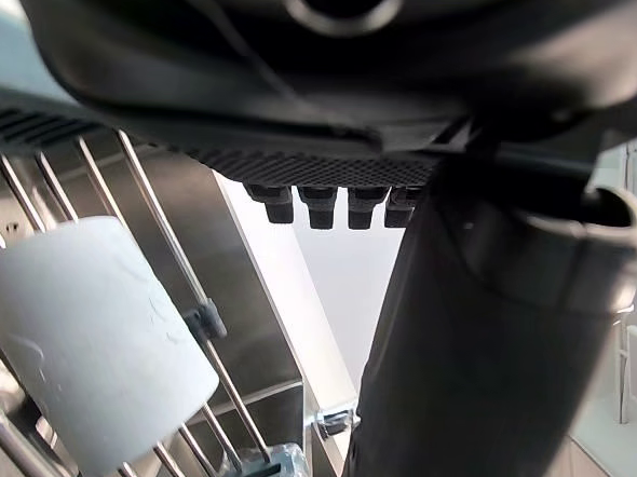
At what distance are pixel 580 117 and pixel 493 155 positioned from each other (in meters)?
0.012

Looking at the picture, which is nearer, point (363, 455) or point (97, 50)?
point (97, 50)

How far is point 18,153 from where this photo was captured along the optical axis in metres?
0.170

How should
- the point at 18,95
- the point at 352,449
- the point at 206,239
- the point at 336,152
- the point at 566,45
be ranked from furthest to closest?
the point at 206,239
the point at 18,95
the point at 352,449
the point at 336,152
the point at 566,45

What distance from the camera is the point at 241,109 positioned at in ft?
0.154

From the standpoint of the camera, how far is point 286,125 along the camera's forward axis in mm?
49

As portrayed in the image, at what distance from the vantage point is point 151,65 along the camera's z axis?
0.043 meters

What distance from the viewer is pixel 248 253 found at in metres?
0.447

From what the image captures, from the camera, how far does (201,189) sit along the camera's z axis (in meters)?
0.420

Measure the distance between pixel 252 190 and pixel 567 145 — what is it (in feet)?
0.289

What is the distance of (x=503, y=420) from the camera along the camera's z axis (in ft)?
0.161

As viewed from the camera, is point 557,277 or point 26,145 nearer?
point 557,277

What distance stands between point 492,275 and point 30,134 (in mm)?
195

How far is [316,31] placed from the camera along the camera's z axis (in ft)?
0.123

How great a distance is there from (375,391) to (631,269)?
48 millimetres

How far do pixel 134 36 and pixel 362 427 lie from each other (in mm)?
79

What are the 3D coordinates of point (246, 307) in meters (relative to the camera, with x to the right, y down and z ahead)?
(-0.101, 0.098, 0.453)

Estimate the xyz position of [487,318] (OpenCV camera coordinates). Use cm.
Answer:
(2.7, 1.3, 4.8)

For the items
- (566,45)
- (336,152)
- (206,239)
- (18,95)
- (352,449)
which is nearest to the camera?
(566,45)

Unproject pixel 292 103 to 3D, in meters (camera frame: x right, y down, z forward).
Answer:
(-0.003, -0.018, 0.045)

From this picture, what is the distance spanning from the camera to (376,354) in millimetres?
67

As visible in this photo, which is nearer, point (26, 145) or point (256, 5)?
point (256, 5)

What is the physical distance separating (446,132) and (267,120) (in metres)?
0.027
